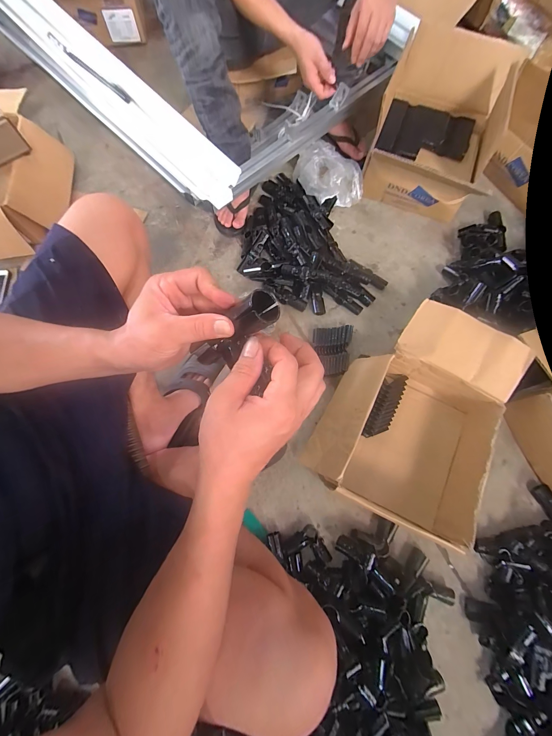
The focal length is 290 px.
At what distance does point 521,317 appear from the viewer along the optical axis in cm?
77.2

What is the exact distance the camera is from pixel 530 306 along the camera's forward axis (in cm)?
75.9

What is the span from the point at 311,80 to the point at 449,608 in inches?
51.59

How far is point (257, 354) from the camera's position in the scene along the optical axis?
0.267 m

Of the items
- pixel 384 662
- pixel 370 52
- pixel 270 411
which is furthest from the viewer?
pixel 370 52

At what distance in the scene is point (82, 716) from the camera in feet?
0.773

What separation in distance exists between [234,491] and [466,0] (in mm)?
1568

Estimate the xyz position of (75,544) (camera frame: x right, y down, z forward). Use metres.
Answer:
(-0.240, 0.211, 0.347)

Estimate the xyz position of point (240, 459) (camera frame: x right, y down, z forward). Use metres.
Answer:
(-0.029, 0.076, 0.240)

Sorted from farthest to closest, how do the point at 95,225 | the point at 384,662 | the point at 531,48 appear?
the point at 531,48
the point at 384,662
the point at 95,225

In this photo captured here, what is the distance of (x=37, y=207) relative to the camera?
2.821 ft

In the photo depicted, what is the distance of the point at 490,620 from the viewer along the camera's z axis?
26.02 inches

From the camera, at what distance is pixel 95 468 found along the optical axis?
39.6 cm

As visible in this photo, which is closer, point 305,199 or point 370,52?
point 370,52

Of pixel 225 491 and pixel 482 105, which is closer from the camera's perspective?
pixel 225 491

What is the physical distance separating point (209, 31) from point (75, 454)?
0.889 metres

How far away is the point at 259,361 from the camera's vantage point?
0.266 metres

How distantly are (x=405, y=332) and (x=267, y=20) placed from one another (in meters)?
0.798

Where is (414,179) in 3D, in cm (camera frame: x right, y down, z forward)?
(39.7, -54.2, 83.4)

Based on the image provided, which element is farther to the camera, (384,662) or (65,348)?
(384,662)

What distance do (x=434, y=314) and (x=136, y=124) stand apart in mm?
929

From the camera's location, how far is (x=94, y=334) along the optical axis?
30.6 cm

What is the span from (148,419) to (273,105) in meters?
1.167
